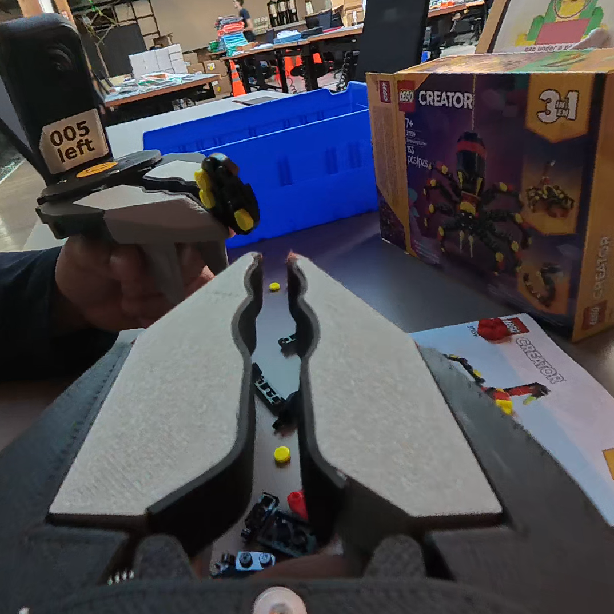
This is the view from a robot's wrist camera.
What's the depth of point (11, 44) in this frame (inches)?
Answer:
8.8
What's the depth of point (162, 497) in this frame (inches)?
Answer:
2.5
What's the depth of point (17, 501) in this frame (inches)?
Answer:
2.5
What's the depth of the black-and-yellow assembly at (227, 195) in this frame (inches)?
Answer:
6.7
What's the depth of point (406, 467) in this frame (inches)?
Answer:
2.8
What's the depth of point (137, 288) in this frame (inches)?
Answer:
10.2
